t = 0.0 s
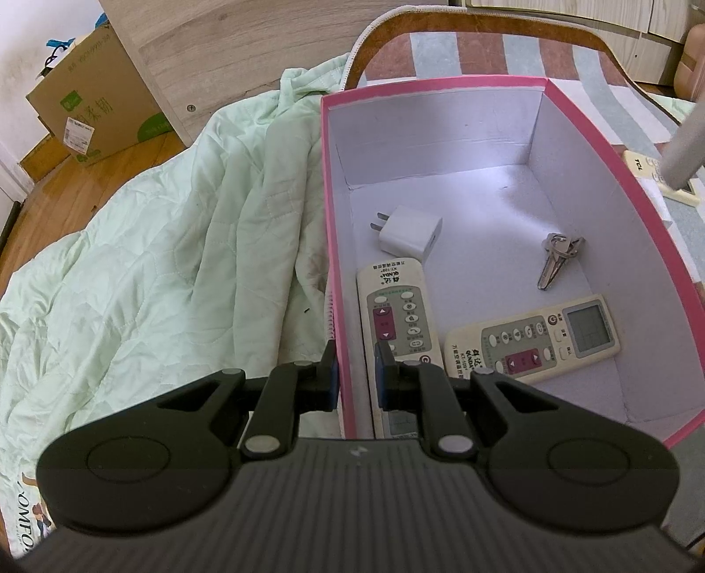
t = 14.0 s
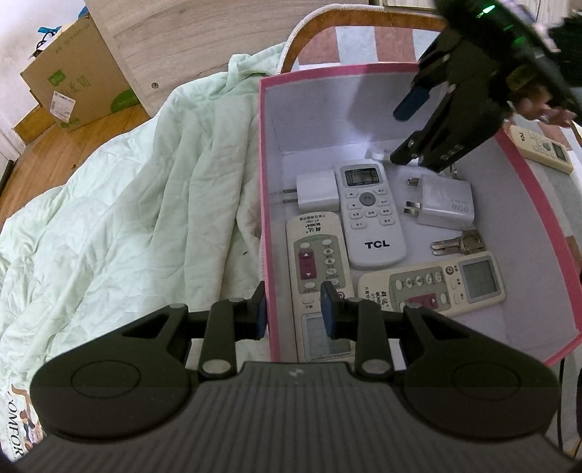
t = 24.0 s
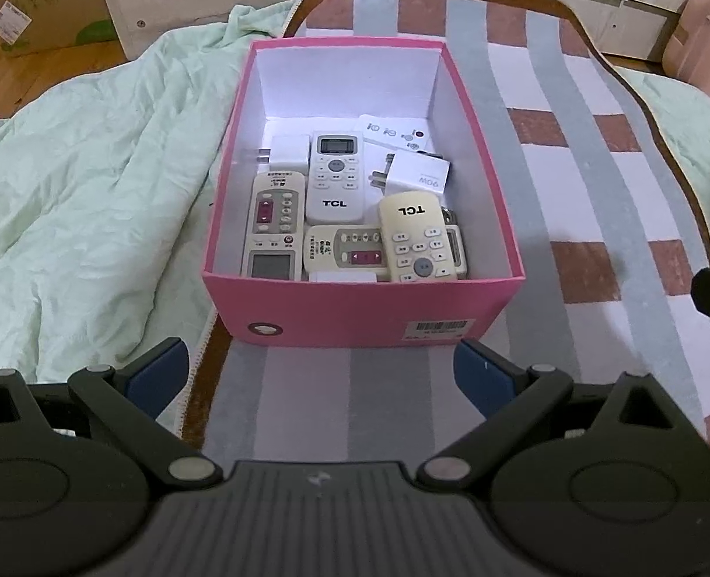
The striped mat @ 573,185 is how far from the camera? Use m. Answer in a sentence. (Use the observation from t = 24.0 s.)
Looking through the camera, the striped mat @ 573,185 is about 0.440 m away.
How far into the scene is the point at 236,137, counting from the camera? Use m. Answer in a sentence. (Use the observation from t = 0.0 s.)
Measured from the camera, the point at 236,137 is 0.389 m away.
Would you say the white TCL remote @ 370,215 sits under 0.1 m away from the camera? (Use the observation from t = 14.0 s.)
Nope
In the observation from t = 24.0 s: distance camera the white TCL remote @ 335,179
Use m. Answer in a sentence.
The white TCL remote @ 335,179 appears at a camera distance of 0.413 m.
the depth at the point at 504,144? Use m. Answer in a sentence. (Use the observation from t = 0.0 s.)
The point at 504,144 is at a depth of 0.280 m.
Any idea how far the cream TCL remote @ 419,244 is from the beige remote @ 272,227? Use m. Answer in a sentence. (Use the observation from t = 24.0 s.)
The Euclidean distance from the cream TCL remote @ 419,244 to the beige remote @ 272,227 measures 0.131 m.
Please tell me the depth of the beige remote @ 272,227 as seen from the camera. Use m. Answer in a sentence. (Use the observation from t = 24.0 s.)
In camera coordinates, the beige remote @ 272,227 has a depth of 0.385 m.
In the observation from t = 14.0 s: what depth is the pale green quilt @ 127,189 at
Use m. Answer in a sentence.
The z-distance from the camera to the pale green quilt @ 127,189 is 0.307 m.
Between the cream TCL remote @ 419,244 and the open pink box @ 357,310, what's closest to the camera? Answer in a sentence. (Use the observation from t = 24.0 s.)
Between the cream TCL remote @ 419,244 and the open pink box @ 357,310, the one that comes first in depth is the open pink box.
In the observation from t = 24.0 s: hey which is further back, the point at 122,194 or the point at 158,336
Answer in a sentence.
Comparing the point at 122,194 with the point at 158,336, the object at greater depth is the point at 122,194.
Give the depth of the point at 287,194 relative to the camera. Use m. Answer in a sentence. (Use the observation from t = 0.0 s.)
The range from the camera to the point at 287,194 is 0.316 m.
